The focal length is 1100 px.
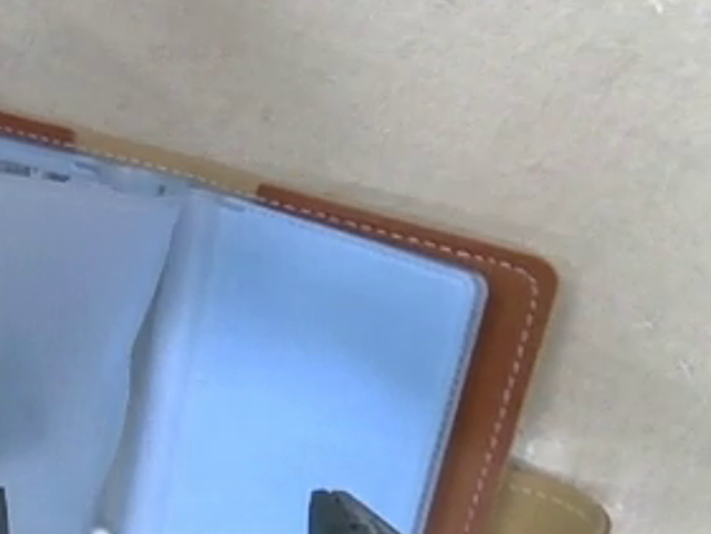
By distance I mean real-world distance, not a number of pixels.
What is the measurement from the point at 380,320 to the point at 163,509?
0.063 m

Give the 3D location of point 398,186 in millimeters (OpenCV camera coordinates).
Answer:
(7, -15, 213)

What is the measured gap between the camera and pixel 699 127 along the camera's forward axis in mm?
200

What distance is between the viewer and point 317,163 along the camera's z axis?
21.7 centimetres

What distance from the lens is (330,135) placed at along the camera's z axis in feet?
0.705

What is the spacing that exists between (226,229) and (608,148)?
7.0 centimetres

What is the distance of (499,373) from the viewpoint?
21.0 cm

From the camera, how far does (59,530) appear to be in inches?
8.57

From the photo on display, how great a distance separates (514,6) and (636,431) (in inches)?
3.13

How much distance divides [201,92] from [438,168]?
0.162ft

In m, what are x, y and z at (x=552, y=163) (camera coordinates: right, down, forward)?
(0.034, -0.018, 0.206)

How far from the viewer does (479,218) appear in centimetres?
21.1

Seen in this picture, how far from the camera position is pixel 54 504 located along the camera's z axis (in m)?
0.214

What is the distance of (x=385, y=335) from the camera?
0.675 feet

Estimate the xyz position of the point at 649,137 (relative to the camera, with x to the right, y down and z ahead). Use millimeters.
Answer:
(49, -22, 202)

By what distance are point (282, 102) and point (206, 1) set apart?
0.082 feet

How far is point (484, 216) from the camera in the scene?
0.691 feet
